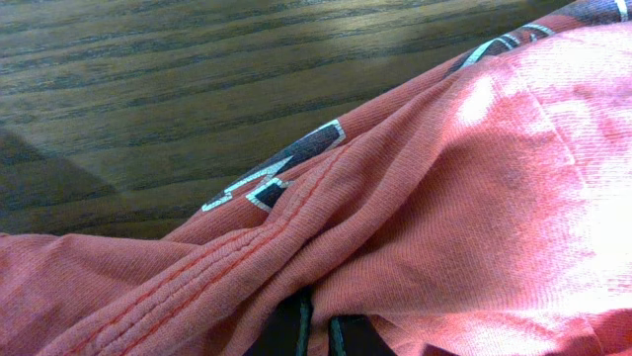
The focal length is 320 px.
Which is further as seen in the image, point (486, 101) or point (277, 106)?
point (277, 106)

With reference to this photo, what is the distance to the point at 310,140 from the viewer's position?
88 mm

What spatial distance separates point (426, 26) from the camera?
0.337ft

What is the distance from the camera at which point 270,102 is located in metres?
0.098

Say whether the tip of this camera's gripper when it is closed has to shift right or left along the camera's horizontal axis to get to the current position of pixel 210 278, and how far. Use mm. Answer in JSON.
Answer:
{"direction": "left", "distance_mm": 24}

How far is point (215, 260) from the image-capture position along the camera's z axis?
7.6 centimetres

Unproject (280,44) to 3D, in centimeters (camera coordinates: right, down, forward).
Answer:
(-1.1, -4.1, 9.8)

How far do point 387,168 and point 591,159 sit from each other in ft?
0.146

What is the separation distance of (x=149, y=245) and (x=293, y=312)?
0.043 meters

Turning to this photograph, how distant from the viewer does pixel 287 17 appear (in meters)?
0.097

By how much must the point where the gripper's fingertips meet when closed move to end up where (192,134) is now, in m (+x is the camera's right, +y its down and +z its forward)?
(-0.037, -0.047, 0.001)

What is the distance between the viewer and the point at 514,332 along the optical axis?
7.8 centimetres

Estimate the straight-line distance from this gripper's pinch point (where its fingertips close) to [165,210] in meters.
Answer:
0.051

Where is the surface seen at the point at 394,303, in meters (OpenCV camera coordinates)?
(0.016, 0.027, 0.069)

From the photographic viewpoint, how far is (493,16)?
0.345 feet

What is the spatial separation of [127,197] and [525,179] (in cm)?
10.5

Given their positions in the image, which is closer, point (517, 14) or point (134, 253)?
point (134, 253)

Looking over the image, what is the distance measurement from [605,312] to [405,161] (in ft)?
0.203

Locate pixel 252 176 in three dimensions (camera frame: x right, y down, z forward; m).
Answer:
(-0.018, -0.001, 0.088)

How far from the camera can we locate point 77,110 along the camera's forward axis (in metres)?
0.092

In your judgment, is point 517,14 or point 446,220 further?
point 517,14

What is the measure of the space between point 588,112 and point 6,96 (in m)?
0.151

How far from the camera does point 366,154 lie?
79 millimetres

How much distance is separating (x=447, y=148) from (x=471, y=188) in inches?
0.41
